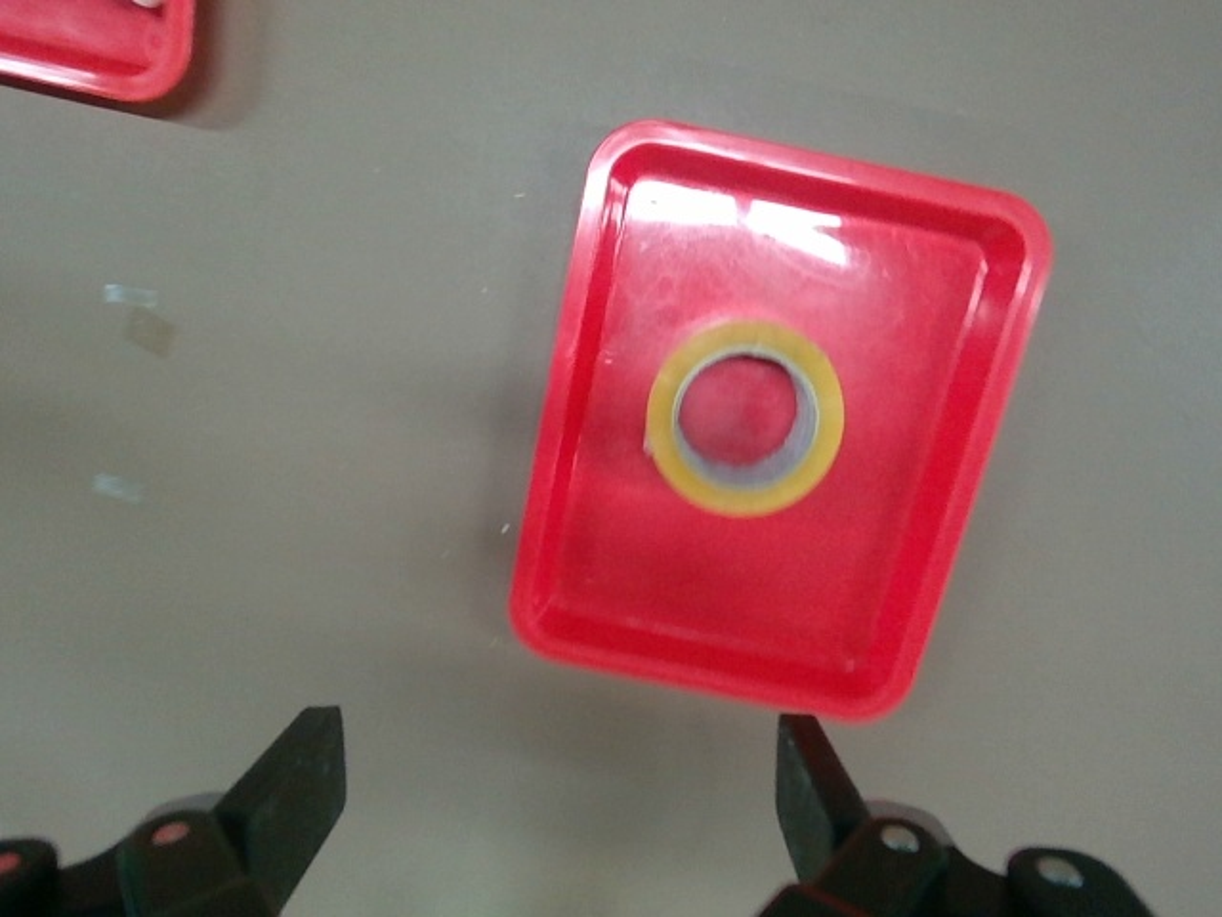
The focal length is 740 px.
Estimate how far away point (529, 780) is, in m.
0.533
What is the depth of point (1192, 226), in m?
0.427
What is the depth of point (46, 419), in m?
0.485
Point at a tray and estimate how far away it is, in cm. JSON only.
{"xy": [631, 593], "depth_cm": 49.5}
